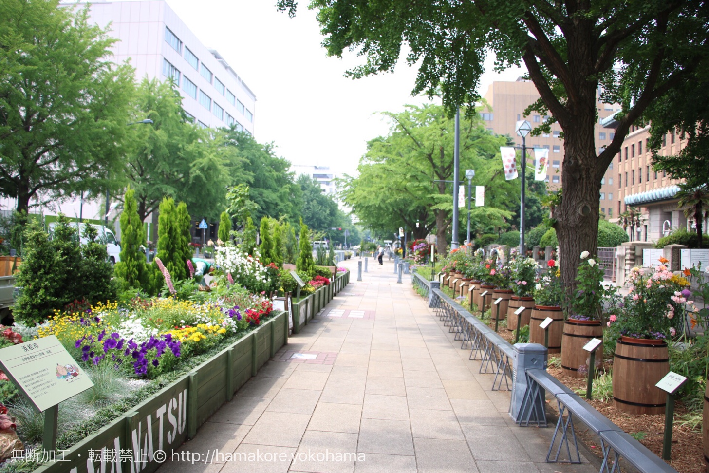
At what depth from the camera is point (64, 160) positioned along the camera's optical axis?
2152cm

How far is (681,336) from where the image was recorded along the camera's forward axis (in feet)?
22.1

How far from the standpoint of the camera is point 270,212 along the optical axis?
1992 inches

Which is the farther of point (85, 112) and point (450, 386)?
point (85, 112)

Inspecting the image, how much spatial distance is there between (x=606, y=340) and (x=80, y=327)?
659cm

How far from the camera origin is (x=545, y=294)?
8.50m

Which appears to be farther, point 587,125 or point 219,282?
point 219,282

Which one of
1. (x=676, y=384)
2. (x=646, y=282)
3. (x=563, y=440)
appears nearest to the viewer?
(x=676, y=384)

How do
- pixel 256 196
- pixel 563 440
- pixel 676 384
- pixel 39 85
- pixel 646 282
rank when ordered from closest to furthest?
pixel 676 384 < pixel 563 440 < pixel 646 282 < pixel 39 85 < pixel 256 196

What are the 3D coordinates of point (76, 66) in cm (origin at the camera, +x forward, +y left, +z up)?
(2125, 1147, 702)

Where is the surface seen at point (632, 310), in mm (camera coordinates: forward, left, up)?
(5703, -3072, -813)

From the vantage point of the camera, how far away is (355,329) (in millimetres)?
11664

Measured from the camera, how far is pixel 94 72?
74.5 feet

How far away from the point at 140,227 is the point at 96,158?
14.7 m

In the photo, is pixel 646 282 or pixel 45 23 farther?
pixel 45 23

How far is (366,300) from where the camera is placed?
18203 mm

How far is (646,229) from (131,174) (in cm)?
4213

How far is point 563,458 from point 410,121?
29.6m

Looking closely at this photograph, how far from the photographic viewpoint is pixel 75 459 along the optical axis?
3.01 metres

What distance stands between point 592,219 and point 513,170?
12878 millimetres

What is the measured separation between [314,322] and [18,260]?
704 centimetres

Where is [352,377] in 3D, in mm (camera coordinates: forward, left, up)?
(7254, 24, -1980)

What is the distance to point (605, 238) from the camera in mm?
34062
